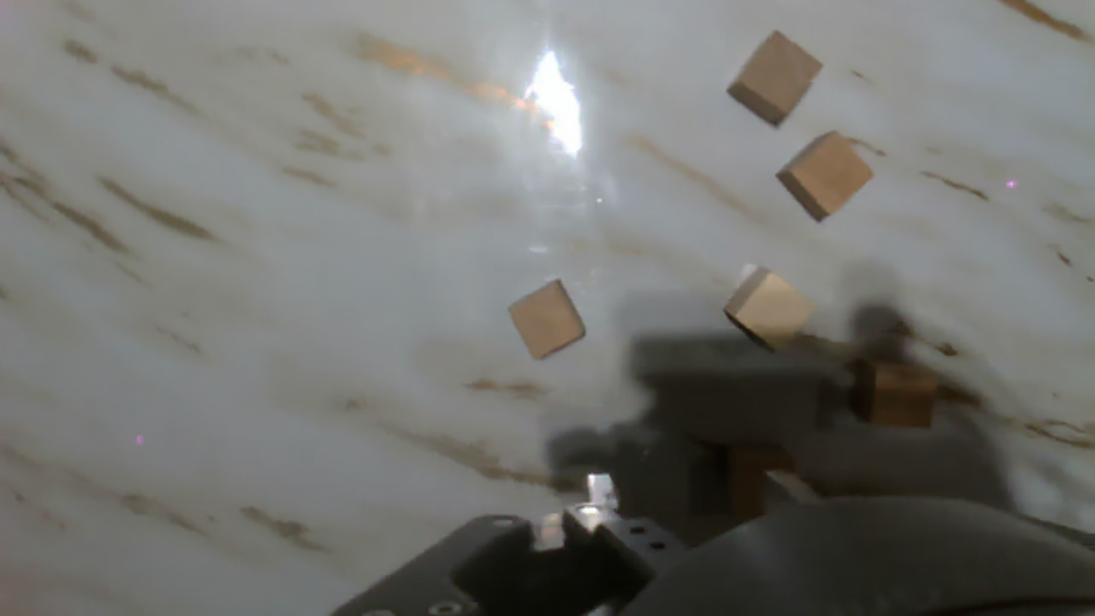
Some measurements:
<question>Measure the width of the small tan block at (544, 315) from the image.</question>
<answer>Close to 3.1 centimeters.</answer>
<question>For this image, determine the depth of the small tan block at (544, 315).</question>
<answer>39.6 centimeters or so.</answer>
